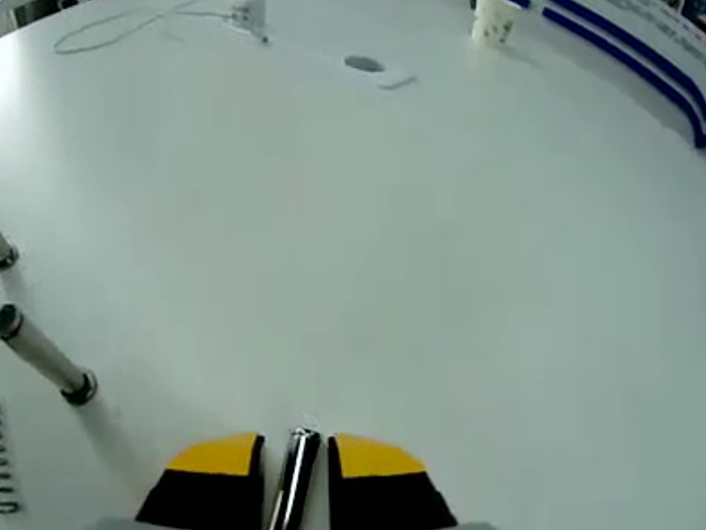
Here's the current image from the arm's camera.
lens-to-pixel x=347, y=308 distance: 166 mm
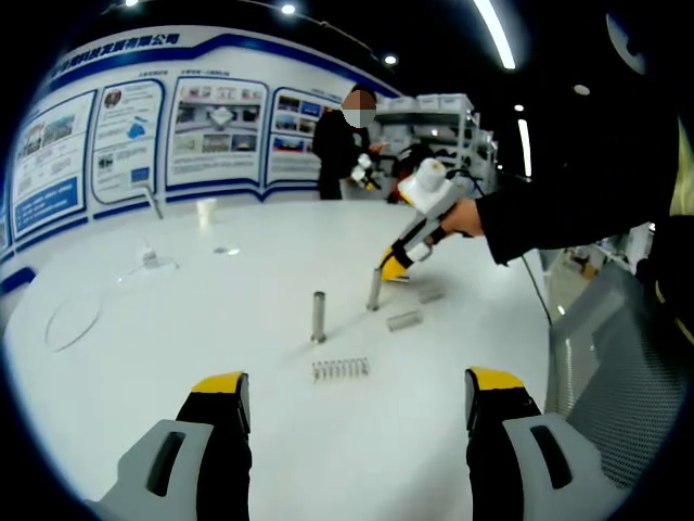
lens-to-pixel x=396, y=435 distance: 141 mm
